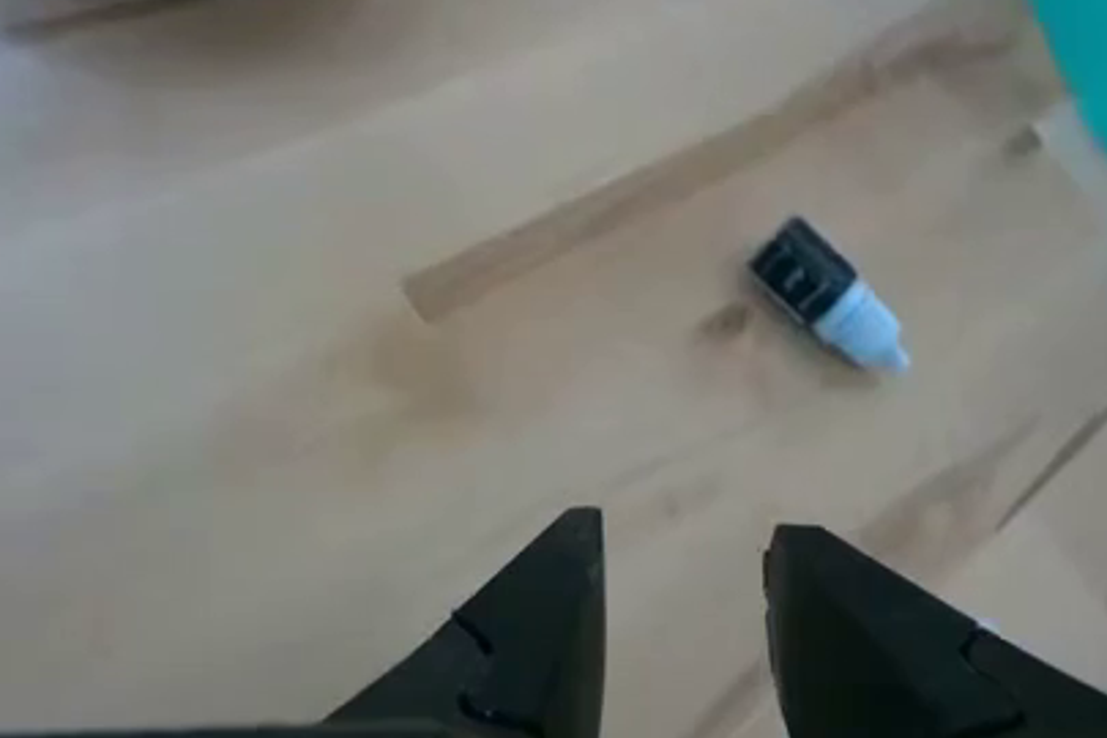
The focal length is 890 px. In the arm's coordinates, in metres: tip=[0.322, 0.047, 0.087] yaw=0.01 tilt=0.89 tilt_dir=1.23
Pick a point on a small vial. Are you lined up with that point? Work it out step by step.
Small vial: pixel (824, 299)
Going straight down, the gripper lands at: (508, 664)
Error right in the picture ≈ 0.071 m
Error up in the picture ≈ 0.091 m
Picture right, in the arm's axes = (cos(yaw), sin(yaw)) = (cos(0.01), sin(0.01)) = (1.000, 0.010)
Picture up, in the arm's axes = (-sin(yaw), cos(yaw)) = (-0.010, 1.000)
Move = error right × picture right + error up × picture up = 0.071 × (1.000, 0.010) + 0.091 × (-0.010, 1.000) = (0.070, 0.092) m
Goal = tip + move = (0.322, 0.047) + (0.070, 0.092) = (0.392, 0.139) m
Length of the move = √(0.070² + 0.092²) = 0.116 m
Lined up (within 0.02 m)? 0.116 ≥ 0.02, so no
